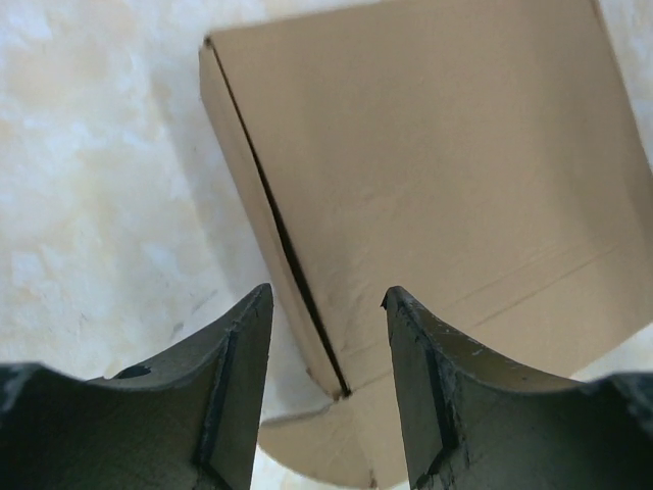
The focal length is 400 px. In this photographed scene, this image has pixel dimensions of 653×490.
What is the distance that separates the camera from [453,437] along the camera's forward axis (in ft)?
0.23

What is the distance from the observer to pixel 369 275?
198 millimetres

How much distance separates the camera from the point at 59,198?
0.700 feet

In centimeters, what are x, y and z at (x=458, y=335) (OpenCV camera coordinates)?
(3.1, 2.2, 9.9)

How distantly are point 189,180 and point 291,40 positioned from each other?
9.8 cm

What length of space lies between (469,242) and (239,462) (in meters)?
0.16

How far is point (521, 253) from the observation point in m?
0.23

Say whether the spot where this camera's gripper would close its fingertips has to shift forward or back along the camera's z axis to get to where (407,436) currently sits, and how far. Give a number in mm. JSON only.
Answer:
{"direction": "back", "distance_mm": 35}

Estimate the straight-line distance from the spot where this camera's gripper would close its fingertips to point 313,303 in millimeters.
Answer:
43

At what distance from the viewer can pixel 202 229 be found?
0.774ft

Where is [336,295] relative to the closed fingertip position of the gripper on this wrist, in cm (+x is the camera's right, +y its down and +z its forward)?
(0.1, 0.5, 4.4)

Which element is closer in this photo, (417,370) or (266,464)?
(417,370)

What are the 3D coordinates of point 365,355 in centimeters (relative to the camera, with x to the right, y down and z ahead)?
(1.7, 5.4, 19.6)

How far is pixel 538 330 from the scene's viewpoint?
228 millimetres

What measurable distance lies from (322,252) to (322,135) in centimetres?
5.8

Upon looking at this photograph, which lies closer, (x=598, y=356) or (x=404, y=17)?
(x=404, y=17)

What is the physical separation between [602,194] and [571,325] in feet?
0.28

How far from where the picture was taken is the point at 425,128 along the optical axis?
0.21 m

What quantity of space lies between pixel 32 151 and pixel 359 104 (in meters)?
0.17

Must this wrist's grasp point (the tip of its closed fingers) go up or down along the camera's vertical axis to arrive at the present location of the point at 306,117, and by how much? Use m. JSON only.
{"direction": "up", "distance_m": 0.081}

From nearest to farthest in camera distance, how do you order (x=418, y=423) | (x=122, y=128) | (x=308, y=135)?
(x=418, y=423) → (x=308, y=135) → (x=122, y=128)

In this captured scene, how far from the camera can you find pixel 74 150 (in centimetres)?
21.7

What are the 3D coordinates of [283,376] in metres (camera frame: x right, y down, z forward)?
(-0.030, 0.081, 0.247)

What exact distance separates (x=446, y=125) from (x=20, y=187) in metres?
0.23

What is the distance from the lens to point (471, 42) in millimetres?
226

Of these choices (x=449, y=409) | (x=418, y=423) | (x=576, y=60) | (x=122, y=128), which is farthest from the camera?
(x=576, y=60)

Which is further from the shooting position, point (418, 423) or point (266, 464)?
point (266, 464)
